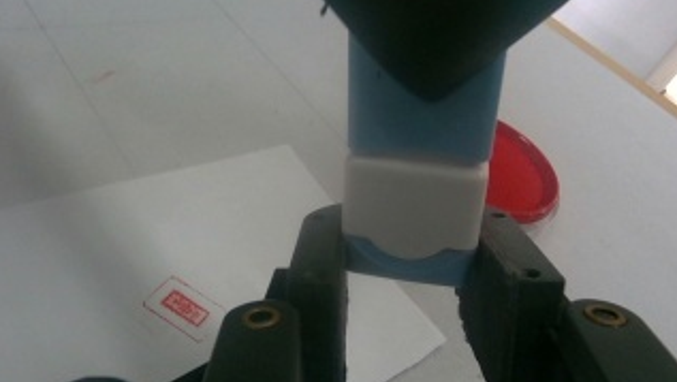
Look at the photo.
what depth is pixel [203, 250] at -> 6.2 inches
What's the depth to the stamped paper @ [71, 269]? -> 5.6 inches
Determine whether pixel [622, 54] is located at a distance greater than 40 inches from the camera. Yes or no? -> yes
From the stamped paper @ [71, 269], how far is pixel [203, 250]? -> 1.5 inches
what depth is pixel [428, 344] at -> 6.2 inches
